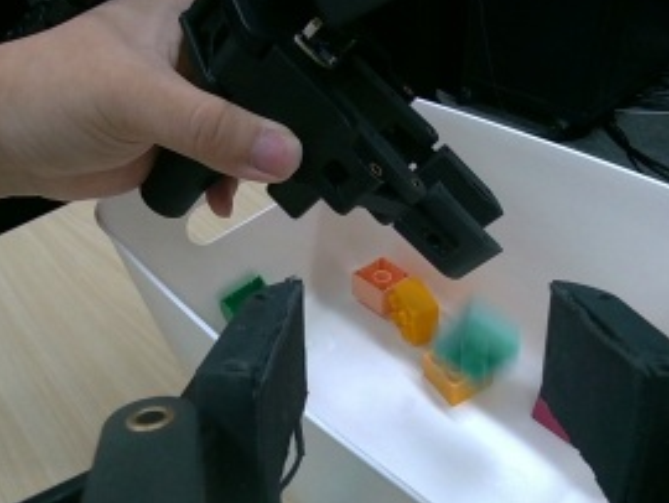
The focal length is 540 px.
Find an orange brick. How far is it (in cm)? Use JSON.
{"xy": [380, 283], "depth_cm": 37.2}
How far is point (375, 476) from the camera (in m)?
0.147
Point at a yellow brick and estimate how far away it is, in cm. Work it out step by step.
Location: (415, 310)
Endpoints: (394, 326), (432, 298)
Size in pixels = sqrt((432 - 394)^2 + (326 - 298)^2) = 47 px
True size ≈ 3.1 cm
Depth = focal length * true size / size in pixels = 540 * 3.1 / 47 = 35.6 cm
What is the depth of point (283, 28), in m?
0.167
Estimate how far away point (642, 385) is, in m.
0.065
